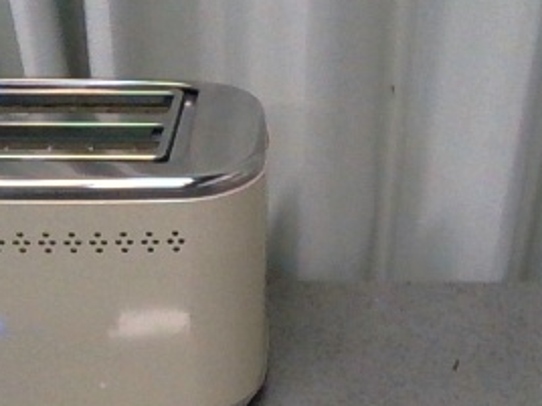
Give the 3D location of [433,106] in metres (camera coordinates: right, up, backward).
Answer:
(0.126, 0.074, -0.633)

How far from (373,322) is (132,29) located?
0.921 ft

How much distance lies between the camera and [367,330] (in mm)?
597

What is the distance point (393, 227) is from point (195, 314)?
29.1 centimetres

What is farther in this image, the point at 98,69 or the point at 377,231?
the point at 377,231

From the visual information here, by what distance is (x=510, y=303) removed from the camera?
24.88 inches

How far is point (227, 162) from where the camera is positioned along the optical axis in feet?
1.39

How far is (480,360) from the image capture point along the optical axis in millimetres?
566

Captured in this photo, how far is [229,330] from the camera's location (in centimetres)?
45.8

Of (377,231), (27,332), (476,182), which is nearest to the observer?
(27,332)

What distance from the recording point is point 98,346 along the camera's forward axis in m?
0.45

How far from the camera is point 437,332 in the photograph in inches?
23.45

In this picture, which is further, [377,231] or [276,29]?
[377,231]

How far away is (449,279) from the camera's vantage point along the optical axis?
2.243ft

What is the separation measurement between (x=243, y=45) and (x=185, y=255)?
250mm

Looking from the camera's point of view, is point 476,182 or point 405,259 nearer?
point 476,182

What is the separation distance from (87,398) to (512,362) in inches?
11.59

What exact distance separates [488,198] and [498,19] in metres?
0.14

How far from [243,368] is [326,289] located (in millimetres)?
181

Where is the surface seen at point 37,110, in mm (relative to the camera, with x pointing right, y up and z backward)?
(-143, 57, -495)

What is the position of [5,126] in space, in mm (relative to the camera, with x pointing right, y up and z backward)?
(-151, 43, -458)

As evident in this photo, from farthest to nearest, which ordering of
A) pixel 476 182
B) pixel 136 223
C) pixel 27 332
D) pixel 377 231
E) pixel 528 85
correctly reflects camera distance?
1. pixel 377 231
2. pixel 476 182
3. pixel 528 85
4. pixel 27 332
5. pixel 136 223

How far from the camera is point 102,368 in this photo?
455 millimetres
